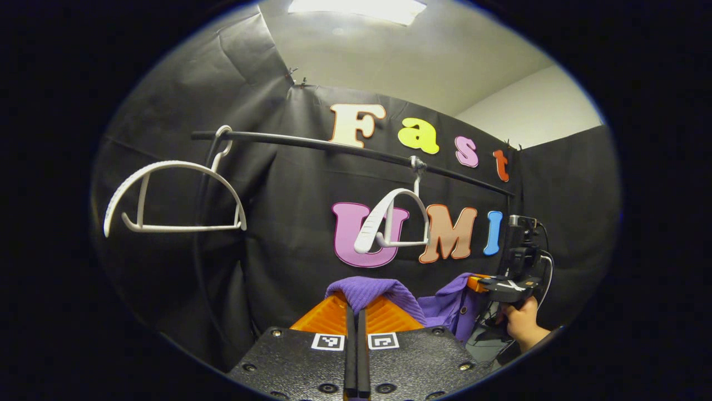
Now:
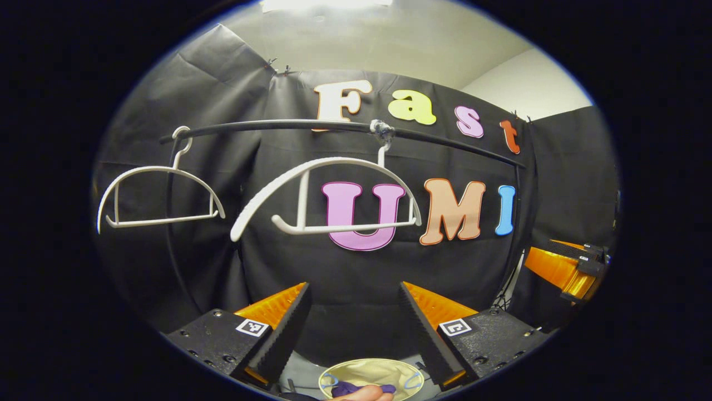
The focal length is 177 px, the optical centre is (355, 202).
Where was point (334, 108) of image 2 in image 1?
[348, 130]
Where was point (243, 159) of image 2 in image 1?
[258, 169]
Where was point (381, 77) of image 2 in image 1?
[392, 103]
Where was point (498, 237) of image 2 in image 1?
[485, 257]
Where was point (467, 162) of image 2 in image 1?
[463, 190]
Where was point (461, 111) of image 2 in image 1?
[461, 141]
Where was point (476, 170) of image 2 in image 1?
[471, 197]
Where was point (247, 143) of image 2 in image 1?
[264, 153]
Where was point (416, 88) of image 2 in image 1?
[423, 116]
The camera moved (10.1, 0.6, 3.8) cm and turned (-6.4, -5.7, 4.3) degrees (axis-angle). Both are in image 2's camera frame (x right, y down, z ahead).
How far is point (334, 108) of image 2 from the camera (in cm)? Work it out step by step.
Same point in image 1: (348, 130)
Lens distortion: too large to triangulate
Depth by eye ~ 63.9 cm
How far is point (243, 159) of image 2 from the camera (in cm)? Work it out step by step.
Same point in image 1: (258, 169)
Lens distortion: too large to triangulate
Depth by eye ~ 51.0 cm
